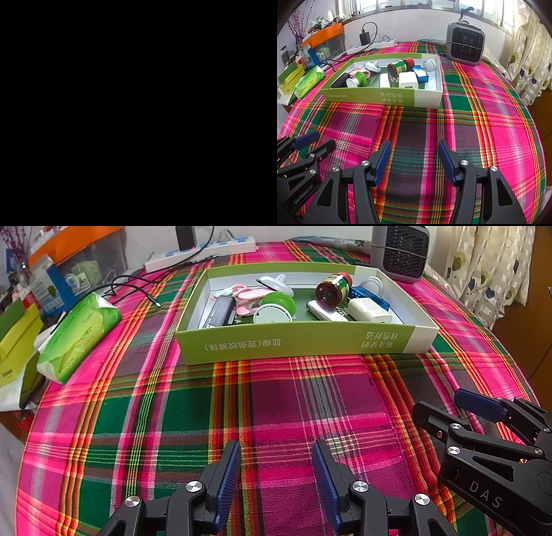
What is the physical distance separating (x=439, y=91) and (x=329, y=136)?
0.593ft

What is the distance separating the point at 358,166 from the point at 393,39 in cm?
52.6

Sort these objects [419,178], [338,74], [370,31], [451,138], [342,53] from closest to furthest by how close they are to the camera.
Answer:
[419,178] < [451,138] < [338,74] < [370,31] < [342,53]

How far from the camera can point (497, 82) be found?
8.93 inches

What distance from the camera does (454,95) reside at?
0.181 meters

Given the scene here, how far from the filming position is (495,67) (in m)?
0.307

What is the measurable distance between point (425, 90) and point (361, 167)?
0.112 meters

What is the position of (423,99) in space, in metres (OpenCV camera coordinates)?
(0.014, -0.022, 0.147)

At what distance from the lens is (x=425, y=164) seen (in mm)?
111

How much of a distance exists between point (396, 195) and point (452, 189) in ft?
0.199

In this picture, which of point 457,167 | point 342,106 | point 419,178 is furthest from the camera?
point 342,106

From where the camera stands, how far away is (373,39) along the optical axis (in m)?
0.460

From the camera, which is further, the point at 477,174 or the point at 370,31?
the point at 370,31

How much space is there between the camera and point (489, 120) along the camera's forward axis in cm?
14.5

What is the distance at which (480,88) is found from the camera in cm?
19.9

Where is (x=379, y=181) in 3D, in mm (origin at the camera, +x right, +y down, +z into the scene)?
(-27, 51, 68)

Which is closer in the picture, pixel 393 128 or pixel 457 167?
pixel 457 167

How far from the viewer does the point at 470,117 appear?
0.150 m

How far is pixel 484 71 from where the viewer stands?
260mm

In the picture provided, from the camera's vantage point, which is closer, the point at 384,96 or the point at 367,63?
the point at 384,96

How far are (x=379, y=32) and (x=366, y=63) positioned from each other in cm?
40.9

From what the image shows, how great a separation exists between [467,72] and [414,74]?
0.156 metres

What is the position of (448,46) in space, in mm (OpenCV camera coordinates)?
(101, -200, 248)
